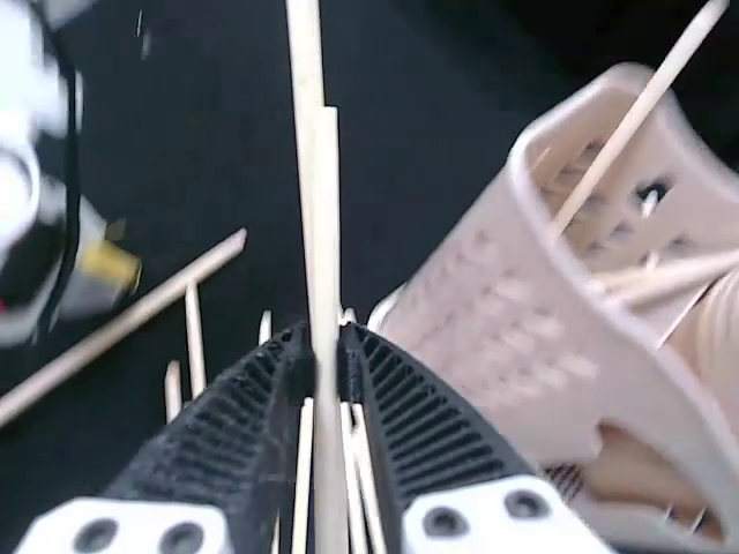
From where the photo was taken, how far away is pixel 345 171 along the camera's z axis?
31.3 cm

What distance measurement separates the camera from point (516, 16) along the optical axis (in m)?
0.41

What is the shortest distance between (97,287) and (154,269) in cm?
2.6

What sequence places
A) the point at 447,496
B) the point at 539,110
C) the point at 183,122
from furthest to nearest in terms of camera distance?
the point at 539,110 → the point at 183,122 → the point at 447,496

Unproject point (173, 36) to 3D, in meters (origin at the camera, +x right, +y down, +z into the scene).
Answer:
(-0.113, -0.140, 0.316)

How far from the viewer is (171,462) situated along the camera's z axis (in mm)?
86

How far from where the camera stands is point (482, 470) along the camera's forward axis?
3.38 inches

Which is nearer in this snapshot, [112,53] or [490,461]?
[490,461]

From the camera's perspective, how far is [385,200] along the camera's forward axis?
31.2cm

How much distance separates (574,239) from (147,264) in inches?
7.92

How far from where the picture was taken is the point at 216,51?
31.9 centimetres

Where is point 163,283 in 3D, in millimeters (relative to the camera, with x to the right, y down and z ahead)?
(-99, 6, 261)

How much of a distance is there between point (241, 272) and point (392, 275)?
0.08 meters

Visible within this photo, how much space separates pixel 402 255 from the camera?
0.30 m

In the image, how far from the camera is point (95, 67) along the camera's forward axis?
0.29 meters

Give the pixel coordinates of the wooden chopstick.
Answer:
[310, 139]

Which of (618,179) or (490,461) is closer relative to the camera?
(490,461)

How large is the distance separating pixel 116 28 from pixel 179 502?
12.28 inches
